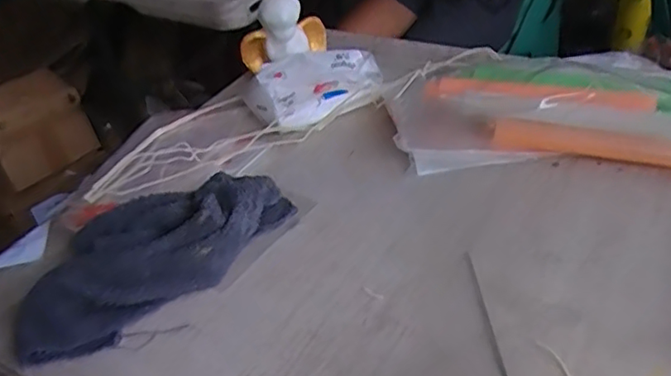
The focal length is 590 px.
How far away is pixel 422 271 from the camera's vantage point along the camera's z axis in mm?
445

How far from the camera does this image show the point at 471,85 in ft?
1.814

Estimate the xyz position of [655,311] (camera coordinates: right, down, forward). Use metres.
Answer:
(0.217, 0.084, 0.398)

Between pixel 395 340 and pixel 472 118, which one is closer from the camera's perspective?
pixel 395 340

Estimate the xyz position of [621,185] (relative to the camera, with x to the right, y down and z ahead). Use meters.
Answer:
(0.244, -0.002, 0.504)

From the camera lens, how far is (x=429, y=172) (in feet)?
1.786

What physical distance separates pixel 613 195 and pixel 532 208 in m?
0.068

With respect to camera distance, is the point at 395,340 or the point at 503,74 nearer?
the point at 395,340

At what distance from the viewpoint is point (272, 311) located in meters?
0.425

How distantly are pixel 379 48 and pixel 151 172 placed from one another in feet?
1.124

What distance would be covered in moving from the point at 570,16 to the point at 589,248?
137.6cm

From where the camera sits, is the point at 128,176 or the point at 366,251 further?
the point at 128,176

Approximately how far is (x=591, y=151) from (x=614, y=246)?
11.5 centimetres

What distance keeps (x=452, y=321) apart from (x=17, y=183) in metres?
1.413

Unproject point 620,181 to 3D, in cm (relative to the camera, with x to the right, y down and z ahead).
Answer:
(24.4, -0.5, 50.9)

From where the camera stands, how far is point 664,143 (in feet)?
1.668

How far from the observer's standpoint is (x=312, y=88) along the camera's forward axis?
631 millimetres

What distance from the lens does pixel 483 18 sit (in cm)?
126.8

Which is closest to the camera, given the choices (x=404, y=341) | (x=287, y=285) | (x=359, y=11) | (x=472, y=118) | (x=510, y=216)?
(x=404, y=341)

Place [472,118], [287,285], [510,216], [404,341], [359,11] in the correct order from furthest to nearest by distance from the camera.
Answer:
1. [359,11]
2. [472,118]
3. [510,216]
4. [287,285]
5. [404,341]

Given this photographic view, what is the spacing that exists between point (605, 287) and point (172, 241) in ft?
1.051

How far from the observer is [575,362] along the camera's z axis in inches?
14.62

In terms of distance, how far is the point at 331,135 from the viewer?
610 millimetres
